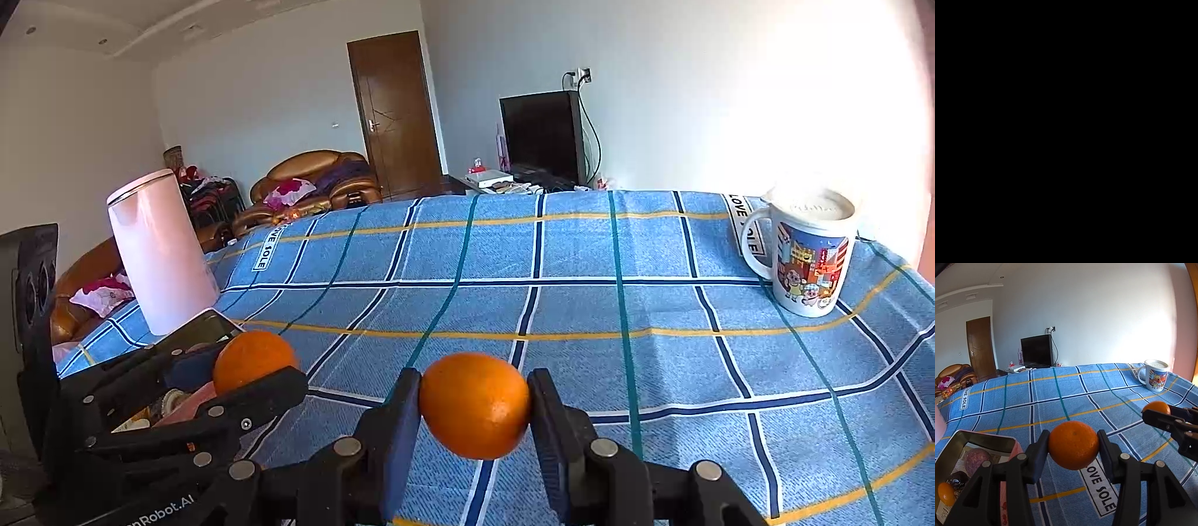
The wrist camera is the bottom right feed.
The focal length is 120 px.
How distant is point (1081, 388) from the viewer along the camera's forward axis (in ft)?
1.17

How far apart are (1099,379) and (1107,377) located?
0.03 m

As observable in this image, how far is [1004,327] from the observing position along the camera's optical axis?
2586mm

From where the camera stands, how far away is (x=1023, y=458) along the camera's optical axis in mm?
73

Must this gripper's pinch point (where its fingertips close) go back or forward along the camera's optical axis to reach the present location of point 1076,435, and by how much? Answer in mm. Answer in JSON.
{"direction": "back", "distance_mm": 33}

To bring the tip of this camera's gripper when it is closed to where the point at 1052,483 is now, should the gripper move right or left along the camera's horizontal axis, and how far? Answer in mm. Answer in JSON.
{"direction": "left", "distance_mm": 27}

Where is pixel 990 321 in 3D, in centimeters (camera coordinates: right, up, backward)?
(-258.2, 247.1, -304.5)

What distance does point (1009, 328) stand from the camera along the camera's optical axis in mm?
2414

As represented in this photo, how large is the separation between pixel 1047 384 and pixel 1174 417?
0.32 m

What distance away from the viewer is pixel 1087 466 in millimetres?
154

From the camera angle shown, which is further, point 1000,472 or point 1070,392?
point 1070,392

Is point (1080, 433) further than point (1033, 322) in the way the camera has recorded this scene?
No

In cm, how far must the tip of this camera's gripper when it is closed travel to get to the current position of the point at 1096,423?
12.5

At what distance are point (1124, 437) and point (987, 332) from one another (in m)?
4.57

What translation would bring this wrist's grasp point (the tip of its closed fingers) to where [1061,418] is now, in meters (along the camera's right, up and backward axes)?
(-0.019, -0.010, -0.133)

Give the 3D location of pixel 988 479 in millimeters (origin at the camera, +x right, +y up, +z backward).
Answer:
(-47, -48, -49)

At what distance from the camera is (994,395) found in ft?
1.04

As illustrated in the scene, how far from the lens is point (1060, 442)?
0.306 feet

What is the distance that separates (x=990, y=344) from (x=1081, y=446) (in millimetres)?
4530

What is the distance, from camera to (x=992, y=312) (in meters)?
2.89

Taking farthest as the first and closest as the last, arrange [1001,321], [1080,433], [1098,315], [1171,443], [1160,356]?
[1001,321] → [1098,315] → [1160,356] → [1171,443] → [1080,433]

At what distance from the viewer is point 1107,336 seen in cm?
110.5

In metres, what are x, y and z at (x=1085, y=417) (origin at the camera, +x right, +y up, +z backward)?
(0.040, -0.049, -0.262)

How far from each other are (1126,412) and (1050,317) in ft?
5.63

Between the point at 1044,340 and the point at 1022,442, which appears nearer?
the point at 1022,442

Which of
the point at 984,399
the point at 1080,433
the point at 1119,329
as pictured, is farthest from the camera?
the point at 1119,329

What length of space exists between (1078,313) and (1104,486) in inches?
59.61
